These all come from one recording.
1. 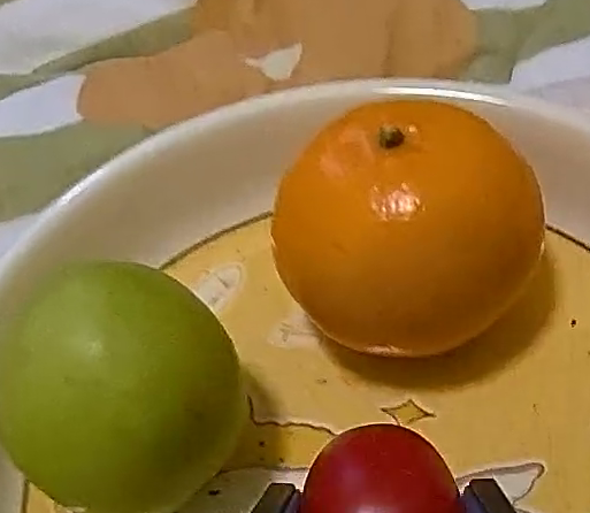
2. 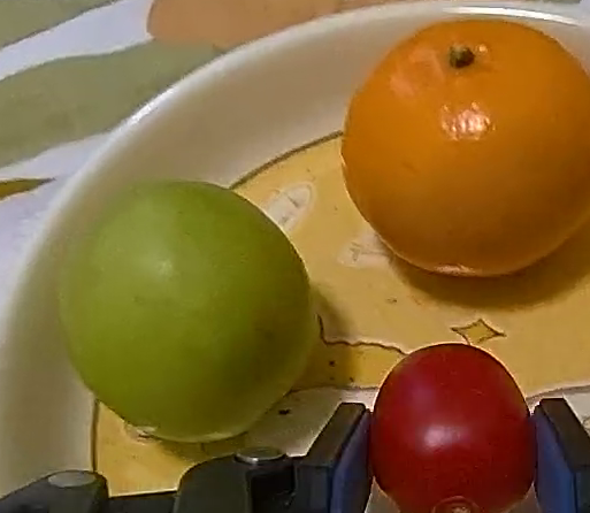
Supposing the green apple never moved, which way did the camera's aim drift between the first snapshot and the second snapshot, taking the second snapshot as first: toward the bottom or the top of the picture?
the top
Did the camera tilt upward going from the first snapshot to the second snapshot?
no
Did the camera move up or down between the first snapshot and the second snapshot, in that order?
down
